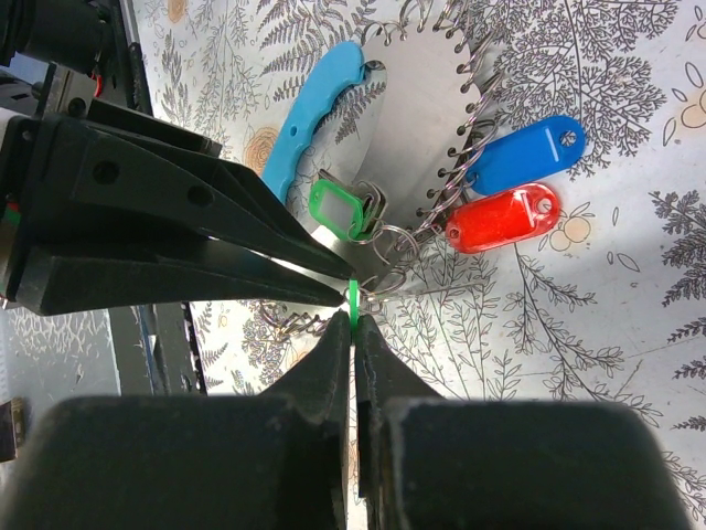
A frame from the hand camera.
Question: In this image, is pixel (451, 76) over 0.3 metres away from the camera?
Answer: no

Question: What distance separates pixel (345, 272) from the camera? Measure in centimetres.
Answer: 20.0

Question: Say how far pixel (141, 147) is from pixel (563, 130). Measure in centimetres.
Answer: 15.8

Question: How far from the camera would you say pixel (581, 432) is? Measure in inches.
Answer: 1.3

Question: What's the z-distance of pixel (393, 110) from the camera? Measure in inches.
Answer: 8.2

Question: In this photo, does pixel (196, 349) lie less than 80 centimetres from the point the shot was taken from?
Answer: yes

